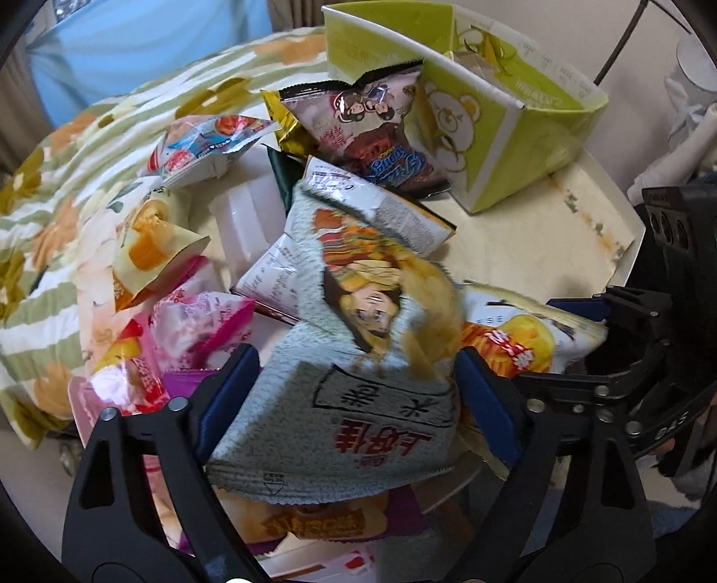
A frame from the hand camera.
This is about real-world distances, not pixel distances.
Operator: How far would I have to move to get from pixel (244, 80) to pixel (174, 273) in a straight line? Reply in plain English.
Robot: 764 millimeters or so.
Operator: Quick one: depth of pixel (174, 273)? Reply in plain English.
Robot: Depth: 173 millimeters.
Operator: how far away is pixel (200, 274) from the camera in this shot
Reply in plain English.
Robot: It's about 179 millimeters away.
Operator: Pixel (374, 206) closer than 80 millimeters to the lens? Yes or no?
Robot: No
Operator: how much deeper in the frame is pixel (244, 80) than pixel (340, 484)
Reply in plain English.
Robot: 548 millimeters farther.
